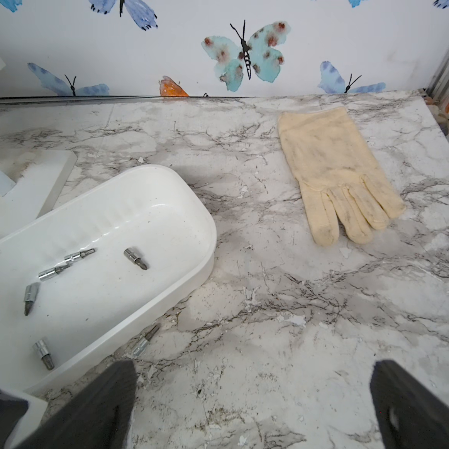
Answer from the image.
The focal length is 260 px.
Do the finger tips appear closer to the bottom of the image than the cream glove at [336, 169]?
yes
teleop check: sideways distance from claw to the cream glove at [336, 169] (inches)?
5.1 in to the right
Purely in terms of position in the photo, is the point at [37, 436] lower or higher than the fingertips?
lower
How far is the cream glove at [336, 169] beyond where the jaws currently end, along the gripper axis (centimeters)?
32.3 cm
